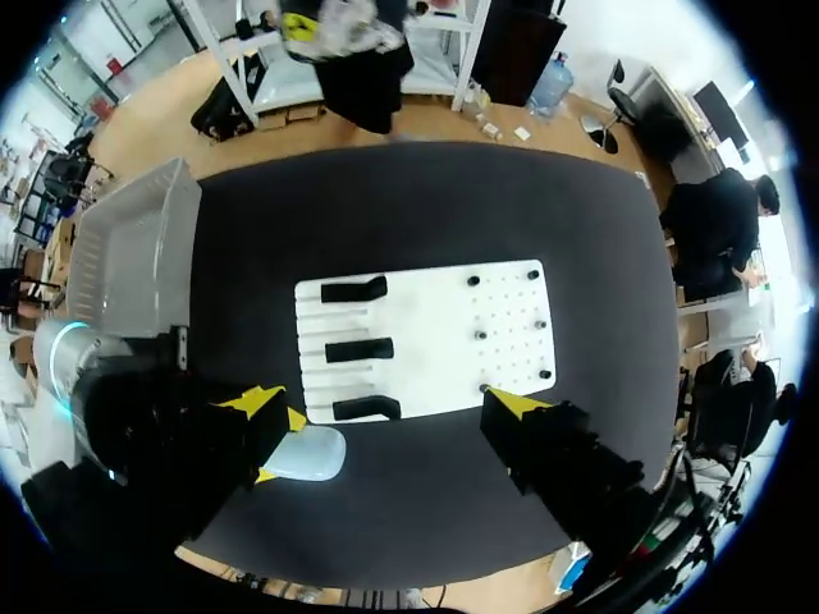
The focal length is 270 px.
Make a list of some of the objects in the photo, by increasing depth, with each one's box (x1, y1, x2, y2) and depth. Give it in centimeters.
1. black plastic handle: [333, 395, 402, 421], 24.6 cm
2. black plastic handle: [325, 338, 394, 363], 25.6 cm
3. black plastic handle: [321, 275, 388, 303], 26.3 cm
4. white pegboard tray: [296, 260, 557, 423], 28.9 cm
5. black backpack: [191, 54, 266, 142], 101.4 cm

